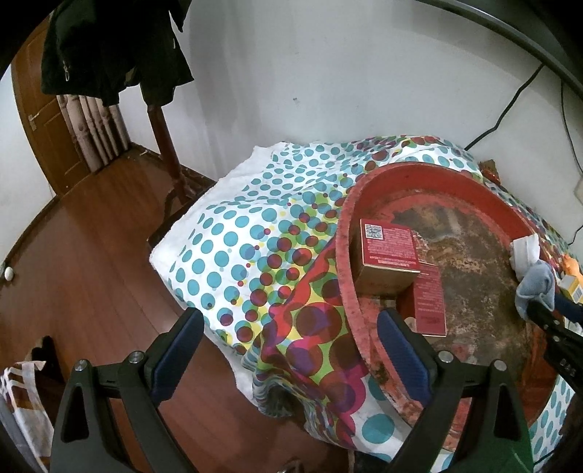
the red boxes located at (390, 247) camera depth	5.7 inches.
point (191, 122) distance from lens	34.2 inches.
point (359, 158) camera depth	16.9 inches.
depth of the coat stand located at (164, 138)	26.8 inches.
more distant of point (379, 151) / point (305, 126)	Point (305, 126).
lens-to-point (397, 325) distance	3.4 inches.
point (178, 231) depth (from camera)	15.8 inches.
